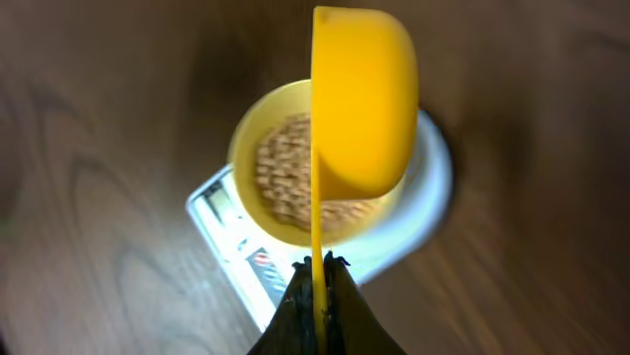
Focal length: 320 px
(1) What distance separates the yellow plastic measuring spoon @ (x=364, y=99) from the camera (m)?
Solution: It's roughly 0.099 m from the lens.
(2) What is the true 3D distance from pixel (x=602, y=135) to the yellow plastic measuring spoon @ (x=364, y=99) (m)?
Solution: Estimated: 0.289 m.
(3) distance pixel (x=50, y=46) and pixel (x=61, y=95)
I need it in m.
Solution: It comes to 0.065 m.
(4) What's the as-the-crow-flies distance from pixel (x=226, y=153) to pixel (x=319, y=264) (m)?
Solution: 0.259 m
(5) how far between pixel (x=95, y=62) and pixel (x=225, y=21)
I need it in m.
Solution: I'd say 0.159 m.
